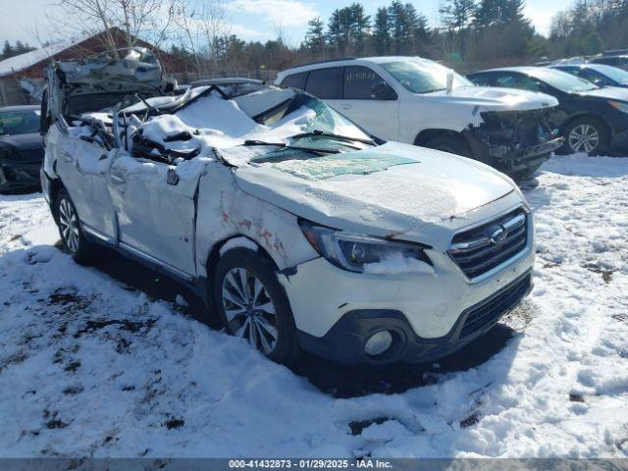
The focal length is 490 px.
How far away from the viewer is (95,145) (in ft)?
14.3

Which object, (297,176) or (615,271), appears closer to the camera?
(297,176)

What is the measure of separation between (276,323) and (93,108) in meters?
3.96

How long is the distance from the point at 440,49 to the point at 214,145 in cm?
3940

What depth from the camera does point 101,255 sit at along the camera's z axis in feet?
16.6

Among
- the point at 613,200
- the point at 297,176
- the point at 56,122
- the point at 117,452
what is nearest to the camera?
the point at 117,452

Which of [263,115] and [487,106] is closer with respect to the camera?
[263,115]

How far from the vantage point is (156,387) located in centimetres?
293

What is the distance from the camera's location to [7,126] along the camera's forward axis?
8.92 m

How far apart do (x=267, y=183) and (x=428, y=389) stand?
1.50 m

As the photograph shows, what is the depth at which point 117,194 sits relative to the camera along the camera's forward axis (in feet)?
13.0

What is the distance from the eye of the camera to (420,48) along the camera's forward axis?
4634 centimetres

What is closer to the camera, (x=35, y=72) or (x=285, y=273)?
(x=285, y=273)

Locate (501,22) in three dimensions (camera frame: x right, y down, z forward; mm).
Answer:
(18858, -21419, 49156)

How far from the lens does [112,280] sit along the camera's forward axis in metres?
4.57

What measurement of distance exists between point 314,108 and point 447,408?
288 centimetres

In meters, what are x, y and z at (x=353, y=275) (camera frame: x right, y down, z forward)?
(0.20, 0.20, 2.47)

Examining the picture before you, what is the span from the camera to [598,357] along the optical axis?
3.02 metres

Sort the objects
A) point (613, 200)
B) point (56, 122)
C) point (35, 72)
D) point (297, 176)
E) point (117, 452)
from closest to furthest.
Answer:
point (117, 452), point (297, 176), point (56, 122), point (613, 200), point (35, 72)

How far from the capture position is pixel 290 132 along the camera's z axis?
4.01 meters

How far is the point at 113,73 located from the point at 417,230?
13.6 ft

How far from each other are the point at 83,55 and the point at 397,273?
16765 millimetres

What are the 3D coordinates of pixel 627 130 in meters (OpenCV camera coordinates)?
(5.32, -1.79, 8.31)
